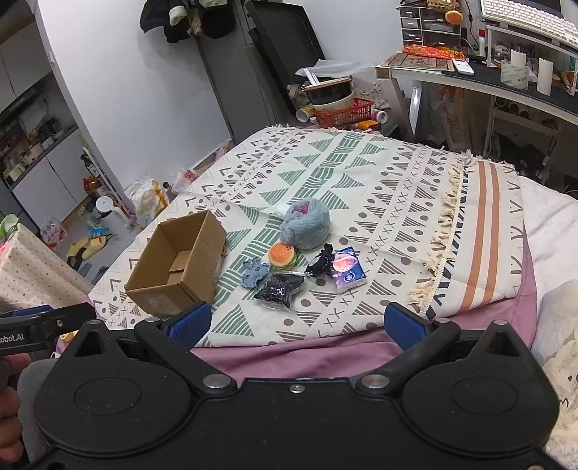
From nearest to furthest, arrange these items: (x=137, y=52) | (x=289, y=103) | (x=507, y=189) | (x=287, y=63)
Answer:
(x=507, y=189) < (x=287, y=63) < (x=289, y=103) < (x=137, y=52)

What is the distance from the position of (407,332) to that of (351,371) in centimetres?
29.6

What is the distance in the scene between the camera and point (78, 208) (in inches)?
79.88

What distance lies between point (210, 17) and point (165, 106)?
2.131 ft

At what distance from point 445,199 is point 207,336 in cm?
55.3

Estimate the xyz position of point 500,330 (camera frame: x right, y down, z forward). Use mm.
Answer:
(69, 31, 68)

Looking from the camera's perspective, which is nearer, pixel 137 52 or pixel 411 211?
pixel 411 211

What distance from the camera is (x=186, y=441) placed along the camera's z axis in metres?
0.036

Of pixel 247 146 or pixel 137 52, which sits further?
pixel 137 52

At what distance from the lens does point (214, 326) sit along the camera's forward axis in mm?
441

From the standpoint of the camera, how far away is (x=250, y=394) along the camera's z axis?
0.052m

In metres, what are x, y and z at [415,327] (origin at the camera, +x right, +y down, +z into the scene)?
(0.047, 0.035, 0.096)

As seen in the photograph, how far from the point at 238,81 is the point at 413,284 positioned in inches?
65.87

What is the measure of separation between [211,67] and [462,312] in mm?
1968

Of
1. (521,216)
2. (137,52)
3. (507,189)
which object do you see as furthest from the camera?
(137,52)

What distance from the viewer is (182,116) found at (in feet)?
5.191

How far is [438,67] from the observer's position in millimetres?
546

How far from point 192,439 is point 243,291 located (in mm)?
465

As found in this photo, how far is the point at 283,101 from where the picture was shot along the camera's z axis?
101.6 cm

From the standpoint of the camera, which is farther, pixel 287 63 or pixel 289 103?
pixel 289 103

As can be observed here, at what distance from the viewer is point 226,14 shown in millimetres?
1096

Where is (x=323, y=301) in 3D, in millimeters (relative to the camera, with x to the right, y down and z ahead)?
(45, 105, 442)

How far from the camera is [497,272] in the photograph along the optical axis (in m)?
0.361
